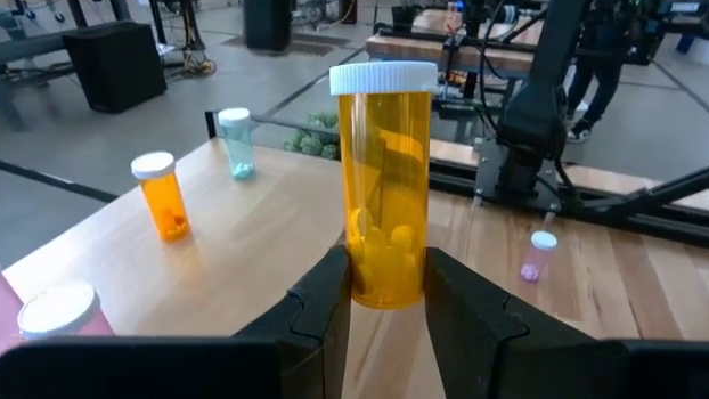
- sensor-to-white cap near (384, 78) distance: 8 cm
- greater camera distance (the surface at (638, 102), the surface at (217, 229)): the surface at (638, 102)
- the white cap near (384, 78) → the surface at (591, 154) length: 288 cm
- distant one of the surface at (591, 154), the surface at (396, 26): the surface at (591, 154)
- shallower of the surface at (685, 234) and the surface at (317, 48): the surface at (685, 234)
